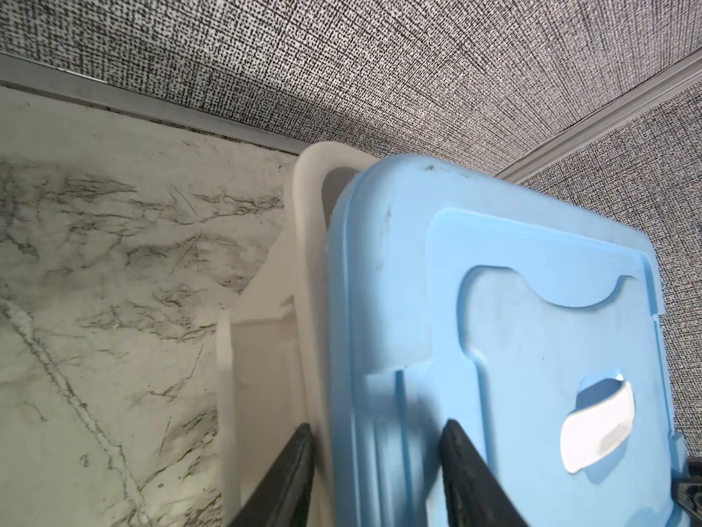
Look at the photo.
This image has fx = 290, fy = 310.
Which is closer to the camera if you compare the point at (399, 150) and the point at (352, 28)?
The point at (352, 28)
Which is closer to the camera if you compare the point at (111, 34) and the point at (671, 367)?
The point at (111, 34)
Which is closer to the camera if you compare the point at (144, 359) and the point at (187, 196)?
The point at (144, 359)
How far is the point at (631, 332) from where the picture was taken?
About 0.185m
